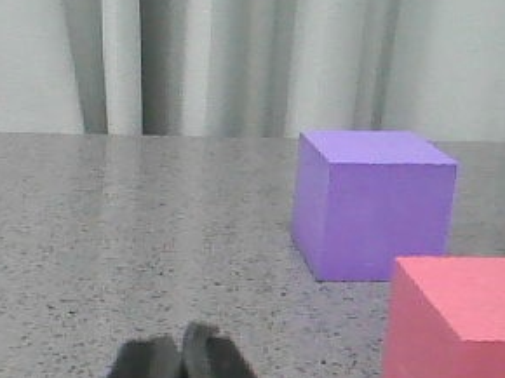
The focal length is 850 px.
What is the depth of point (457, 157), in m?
0.630
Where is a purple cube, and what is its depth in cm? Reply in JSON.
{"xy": [373, 190], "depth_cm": 39.7}
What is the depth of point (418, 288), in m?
0.268
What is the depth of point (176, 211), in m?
0.498
